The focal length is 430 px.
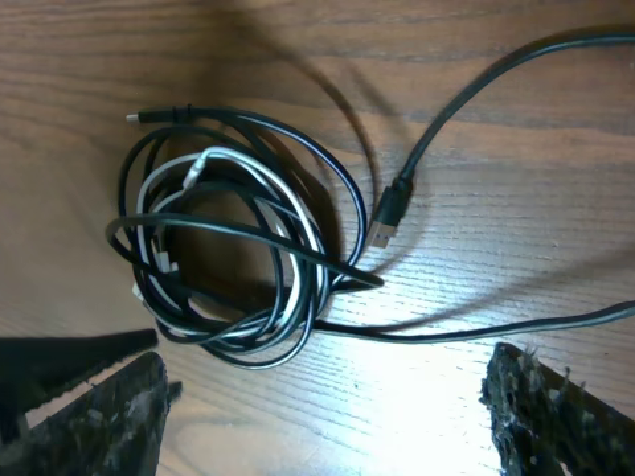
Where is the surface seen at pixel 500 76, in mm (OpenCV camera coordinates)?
(78, -69, 181)

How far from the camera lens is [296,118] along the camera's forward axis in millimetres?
225

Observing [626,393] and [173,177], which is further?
[173,177]

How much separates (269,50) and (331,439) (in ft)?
0.756

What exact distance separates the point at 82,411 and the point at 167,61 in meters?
0.231

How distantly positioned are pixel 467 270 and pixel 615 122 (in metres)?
0.085

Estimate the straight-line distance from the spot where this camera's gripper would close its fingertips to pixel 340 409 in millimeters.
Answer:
178

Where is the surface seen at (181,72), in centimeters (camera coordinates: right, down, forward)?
(-7.9, -9.7, 24.9)

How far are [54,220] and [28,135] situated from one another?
0.066m

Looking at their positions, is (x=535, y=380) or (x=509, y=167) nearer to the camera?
(x=535, y=380)

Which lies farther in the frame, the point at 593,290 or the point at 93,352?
the point at 93,352

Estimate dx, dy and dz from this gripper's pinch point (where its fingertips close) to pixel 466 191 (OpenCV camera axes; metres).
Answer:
(0.069, -0.056, 0.103)

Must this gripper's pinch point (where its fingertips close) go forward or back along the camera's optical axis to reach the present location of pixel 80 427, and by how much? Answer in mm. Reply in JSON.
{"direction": "back", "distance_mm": 29}

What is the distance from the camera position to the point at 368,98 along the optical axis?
20.7 centimetres

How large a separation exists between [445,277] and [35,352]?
7.67 inches

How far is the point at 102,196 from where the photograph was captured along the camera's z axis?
0.303m

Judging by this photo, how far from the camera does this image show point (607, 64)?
0.164m

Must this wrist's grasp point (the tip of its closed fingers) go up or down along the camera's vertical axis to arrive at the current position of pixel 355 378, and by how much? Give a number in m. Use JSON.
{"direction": "down", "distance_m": 0.047}

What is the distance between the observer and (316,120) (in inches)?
8.69

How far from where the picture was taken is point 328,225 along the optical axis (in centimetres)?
23.3

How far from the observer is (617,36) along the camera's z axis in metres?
0.160

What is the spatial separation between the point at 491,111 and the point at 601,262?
0.079 m

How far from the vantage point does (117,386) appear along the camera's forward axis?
0.257 ft

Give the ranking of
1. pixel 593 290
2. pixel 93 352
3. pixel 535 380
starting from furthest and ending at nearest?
pixel 93 352 → pixel 593 290 → pixel 535 380

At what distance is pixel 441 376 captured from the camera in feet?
0.739

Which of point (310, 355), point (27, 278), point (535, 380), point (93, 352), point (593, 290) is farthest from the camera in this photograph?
point (27, 278)

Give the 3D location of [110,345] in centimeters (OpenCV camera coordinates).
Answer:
(-10.3, 5.4, 21.3)
